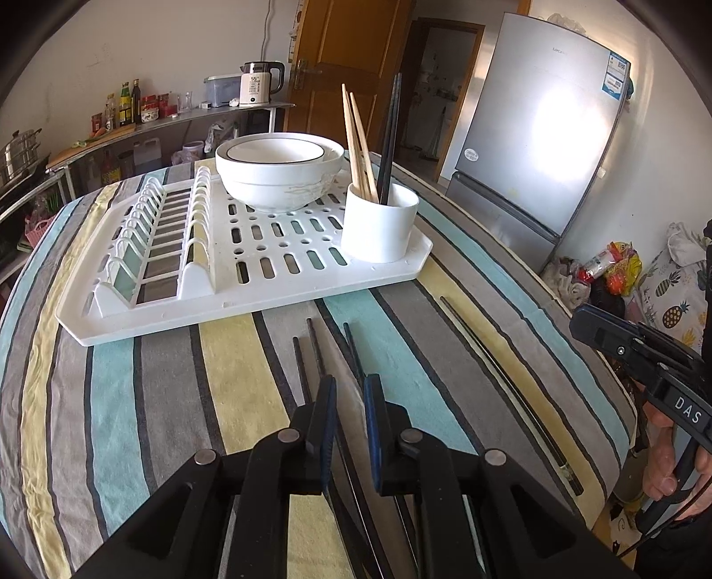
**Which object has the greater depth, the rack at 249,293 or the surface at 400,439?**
The rack at 249,293

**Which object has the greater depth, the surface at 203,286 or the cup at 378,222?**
The cup at 378,222

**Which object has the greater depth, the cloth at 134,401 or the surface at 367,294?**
The surface at 367,294

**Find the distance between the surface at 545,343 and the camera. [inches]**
Approximately 9.7 in

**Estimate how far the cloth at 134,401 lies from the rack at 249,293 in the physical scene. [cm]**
Approximately 12.4 cm

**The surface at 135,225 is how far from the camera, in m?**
Approximately 0.250 m

